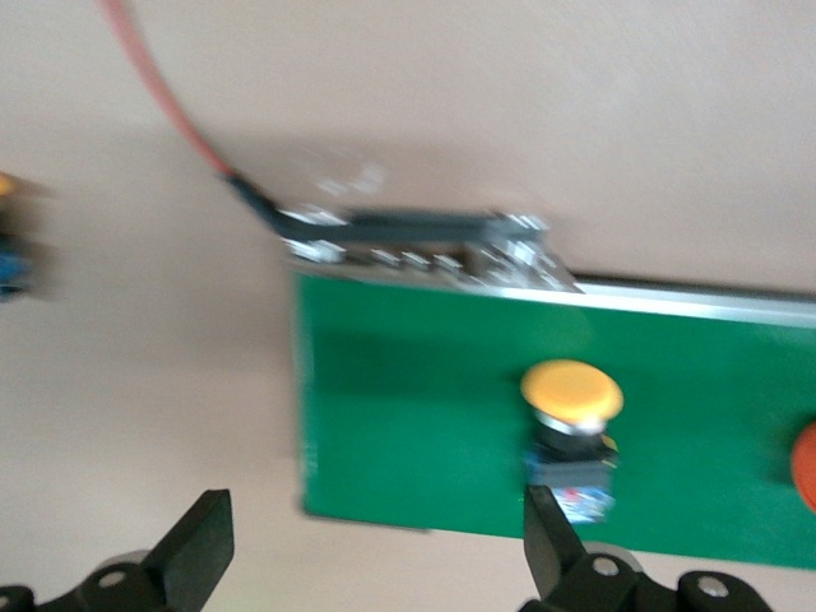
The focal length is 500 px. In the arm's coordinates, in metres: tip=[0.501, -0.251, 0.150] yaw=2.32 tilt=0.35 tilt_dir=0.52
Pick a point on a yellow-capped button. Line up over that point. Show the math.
Yellow-capped button: pixel (568, 389)
Where the gripper would land: (405, 364)
Gap right in the picture ~ 0.078 m
Gap up in the picture ~ -0.006 m
Picture right, in the arm's axes = (cos(yaw), sin(yaw)) = (cos(2.32), sin(2.32)) = (-0.681, 0.732)
Picture up, in the arm's axes = (-sin(yaw), cos(yaw)) = (-0.732, -0.681)
Move = gap right * picture right + gap up * picture up = 0.078 * (-0.681, 0.732) + (-0.006) * (-0.732, -0.681) = (-0.049, 0.061) m
New position = tip + move = (0.501, -0.251) + (-0.049, 0.061) = (0.452, -0.190) m
Length of the move = sqrt((-0.049)**2 + 0.061**2) = 0.078 m
Lined up to begin with (within 0.02 m)? 0.078 >= 0.02, so no
